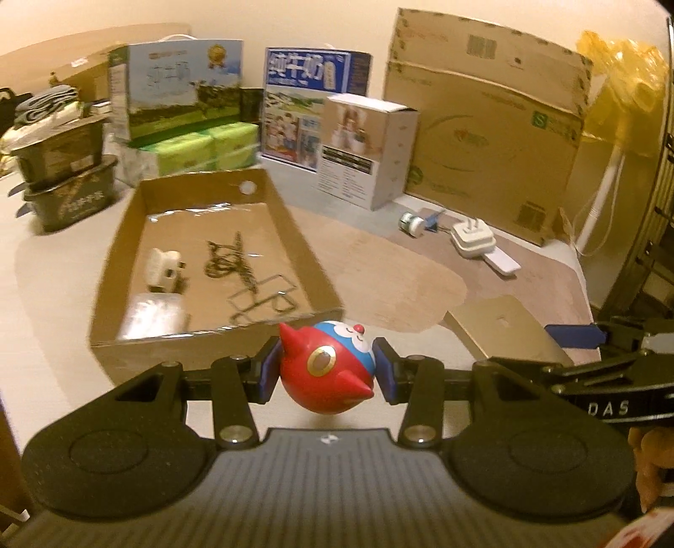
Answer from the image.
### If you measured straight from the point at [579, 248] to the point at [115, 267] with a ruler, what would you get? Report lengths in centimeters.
121.6 cm

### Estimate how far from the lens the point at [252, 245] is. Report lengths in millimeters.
416 mm.

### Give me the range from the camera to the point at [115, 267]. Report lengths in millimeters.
276 mm.

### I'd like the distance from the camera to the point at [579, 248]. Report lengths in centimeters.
82.3 cm, roughly.

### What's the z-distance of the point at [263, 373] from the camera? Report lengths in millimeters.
Somewhere near 106 mm.

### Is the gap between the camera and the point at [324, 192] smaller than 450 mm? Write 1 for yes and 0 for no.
0

